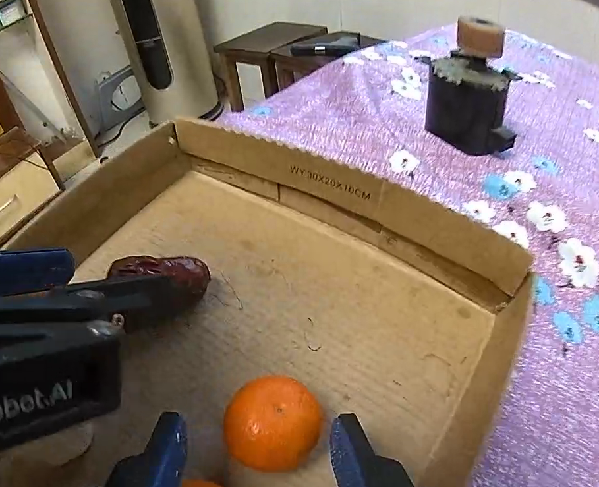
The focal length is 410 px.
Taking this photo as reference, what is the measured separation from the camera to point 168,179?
232mm

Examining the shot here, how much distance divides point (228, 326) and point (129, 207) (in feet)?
0.324

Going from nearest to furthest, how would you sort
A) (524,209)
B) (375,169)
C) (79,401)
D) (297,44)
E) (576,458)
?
(79,401) < (576,458) < (524,209) < (375,169) < (297,44)

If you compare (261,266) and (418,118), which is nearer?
(261,266)

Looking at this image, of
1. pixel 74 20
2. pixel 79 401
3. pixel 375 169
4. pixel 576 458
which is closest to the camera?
pixel 79 401

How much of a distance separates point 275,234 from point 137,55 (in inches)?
68.65

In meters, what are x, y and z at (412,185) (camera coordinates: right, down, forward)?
(0.063, -0.034, 0.223)

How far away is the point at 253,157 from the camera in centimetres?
20.6

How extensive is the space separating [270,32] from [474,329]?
4.948ft

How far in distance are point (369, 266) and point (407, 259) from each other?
1.8 cm

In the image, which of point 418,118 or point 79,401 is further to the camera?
point 418,118

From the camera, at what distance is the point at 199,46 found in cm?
168.5

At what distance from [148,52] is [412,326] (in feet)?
5.784

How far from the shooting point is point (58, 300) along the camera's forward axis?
85 mm

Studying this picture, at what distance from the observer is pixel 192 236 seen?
20.3 centimetres

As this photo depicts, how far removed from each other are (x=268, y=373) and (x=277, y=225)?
82mm

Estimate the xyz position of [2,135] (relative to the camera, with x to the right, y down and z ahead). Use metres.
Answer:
(-1.302, -0.564, 1.440)

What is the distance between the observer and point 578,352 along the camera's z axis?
154 millimetres

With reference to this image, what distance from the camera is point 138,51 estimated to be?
1.540 meters

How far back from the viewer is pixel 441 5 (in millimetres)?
1082

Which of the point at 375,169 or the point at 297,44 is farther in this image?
the point at 297,44

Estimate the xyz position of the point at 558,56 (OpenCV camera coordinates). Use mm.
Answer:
(365, -280, 442)

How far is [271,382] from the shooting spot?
123mm
